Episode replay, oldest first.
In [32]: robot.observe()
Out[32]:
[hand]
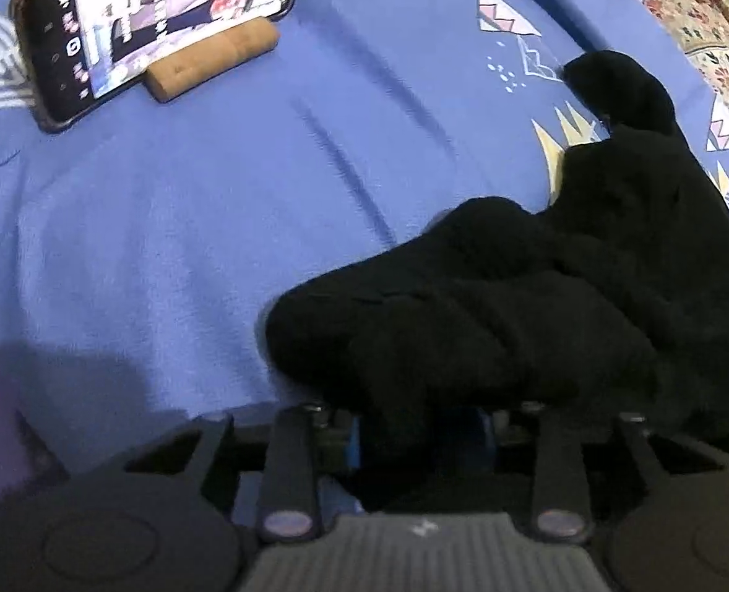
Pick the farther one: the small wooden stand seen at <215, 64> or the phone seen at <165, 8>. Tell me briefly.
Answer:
The small wooden stand, by depth.
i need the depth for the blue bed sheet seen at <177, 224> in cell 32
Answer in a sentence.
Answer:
It's 0.179 m away.
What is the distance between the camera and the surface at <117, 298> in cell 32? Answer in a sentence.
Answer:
I'd estimate 0.157 m.
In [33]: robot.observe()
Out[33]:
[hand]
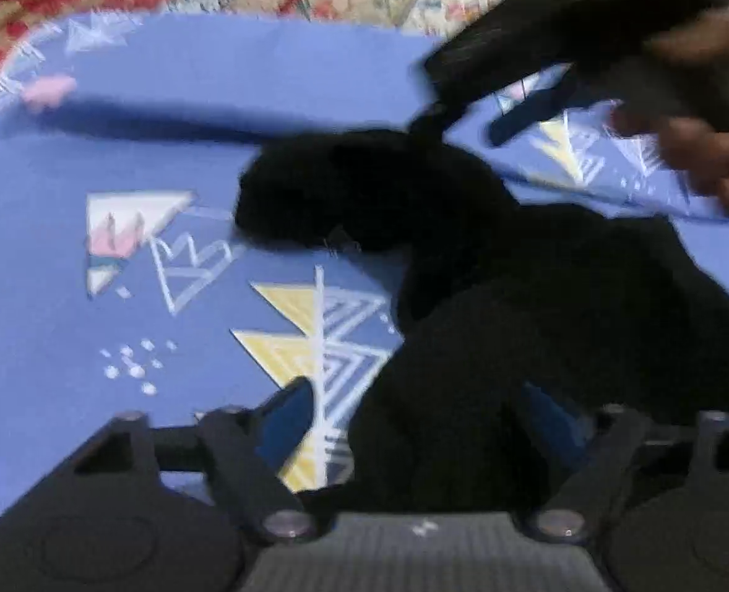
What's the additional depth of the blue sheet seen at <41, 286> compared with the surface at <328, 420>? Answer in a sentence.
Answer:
The blue sheet seen at <41, 286> is farther by 0.038 m.
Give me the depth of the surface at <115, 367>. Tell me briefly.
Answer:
0.195 m, roughly.
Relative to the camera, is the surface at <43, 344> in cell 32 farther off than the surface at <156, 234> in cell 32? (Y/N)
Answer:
N.
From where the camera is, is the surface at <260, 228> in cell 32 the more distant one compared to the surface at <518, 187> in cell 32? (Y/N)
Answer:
N.
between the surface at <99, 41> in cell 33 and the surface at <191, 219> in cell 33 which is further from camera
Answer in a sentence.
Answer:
It would be the surface at <99, 41> in cell 33.
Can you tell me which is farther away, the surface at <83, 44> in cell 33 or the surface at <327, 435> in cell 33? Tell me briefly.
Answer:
the surface at <83, 44> in cell 33
